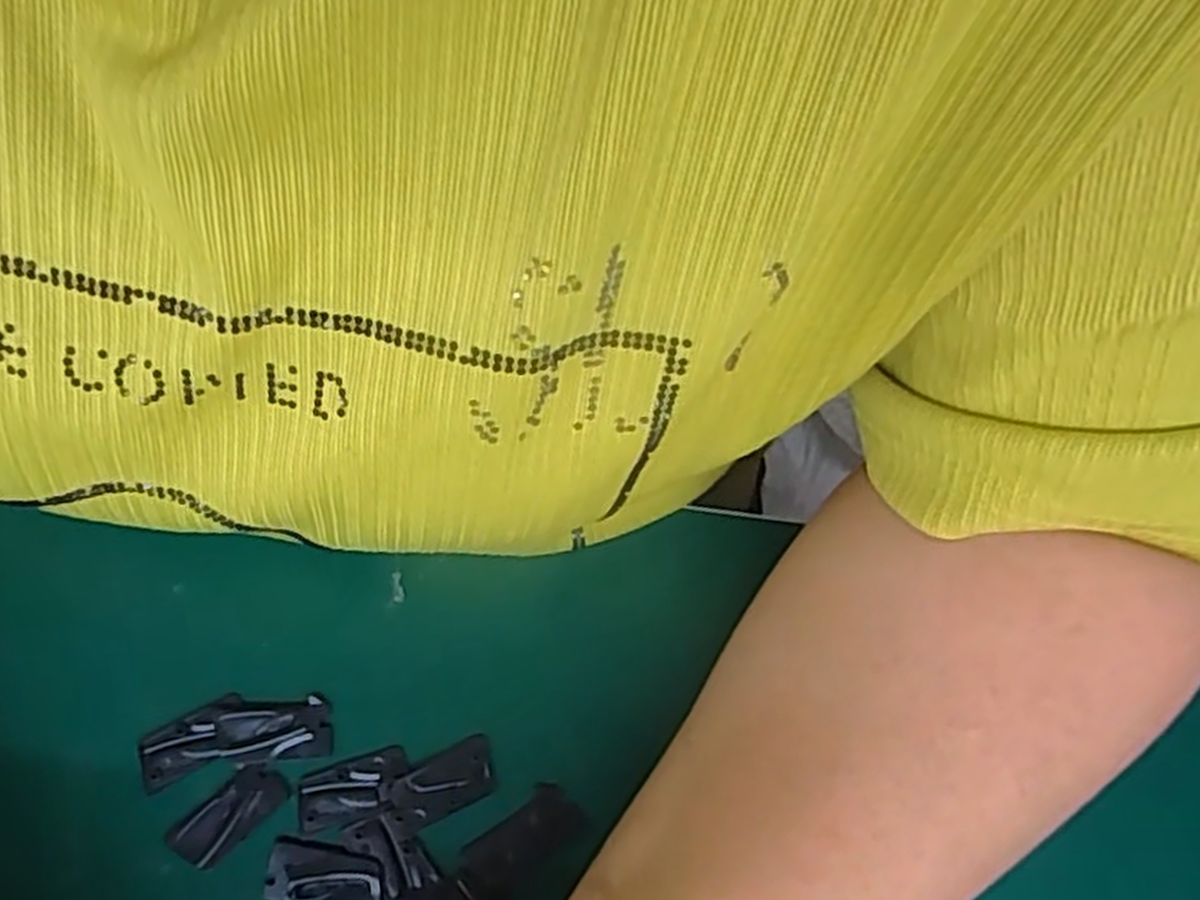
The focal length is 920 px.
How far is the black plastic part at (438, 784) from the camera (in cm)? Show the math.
Endpoints: (382, 810), (491, 753)
Actual size ≈ 3.7 cm
Size in the image = √((491 - 382)² + (810 - 753)²) = 123 px
Distance from the camera = focal length × actual size / size in the image = 920 × 3.7 / 123 = 27.7 cm
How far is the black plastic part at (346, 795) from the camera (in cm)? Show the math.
Endpoints: (297, 814), (409, 764)
Actual size ≈ 3.6 cm
Size in the image = √((409 - 297)² + (814 - 764)²) = 123 px
Distance from the camera = focal length × actual size / size in the image = 920 × 3.6 / 123 = 26.9 cm
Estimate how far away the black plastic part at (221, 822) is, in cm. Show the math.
Endpoints: (180, 858), (278, 771)
Actual size ≈ 3.8 cm
Size in the image = √((278 - 180)² + (858 - 771)²) = 131 px
Distance from the camera = focal length × actual size / size in the image = 920 × 3.8 / 131 = 26.7 cm
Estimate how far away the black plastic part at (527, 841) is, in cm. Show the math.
Endpoints: (468, 888), (573, 801)
Actual size ≈ 4.0 cm
Size in the image = √((573 - 468)² + (888 - 801)²) = 136 px
Distance from the camera = focal length × actual size / size in the image = 920 × 4.0 / 136 = 27.1 cm
